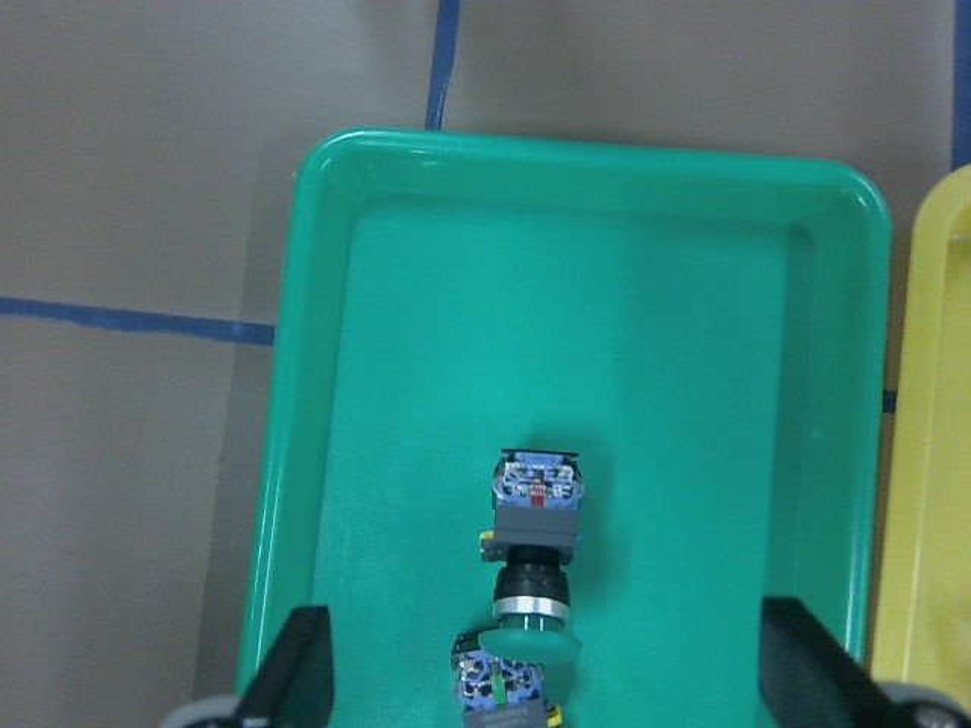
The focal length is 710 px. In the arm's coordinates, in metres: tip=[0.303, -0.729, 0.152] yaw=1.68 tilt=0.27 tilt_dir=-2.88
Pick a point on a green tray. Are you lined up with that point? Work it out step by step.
Green tray: at (607, 304)
Where the gripper would land: (534, 559)
Gap right in the image ≈ 0.037 m
Gap up in the image ≈ 0.107 m
Image right, in the arm's axes = (cos(yaw), sin(yaw)) = (cos(1.68), sin(1.68)) = (-0.109, 0.994)
Image up, in the arm's axes = (-sin(yaw), cos(yaw)) = (-0.994, -0.109)
Move = gap right × image right + gap up × image up = 0.037 × (-0.109, 0.994) + 0.107 × (-0.994, -0.109) = (-0.110, 0.025) m
Target = tip + move = (0.303, -0.729) + (-0.110, 0.025) = (0.193, -0.704) m
Distance to move = √((-0.110)² + 0.025²) = 0.113 m
Lined up (within 0.02 m)? 0.113 ≥ 0.02, so no
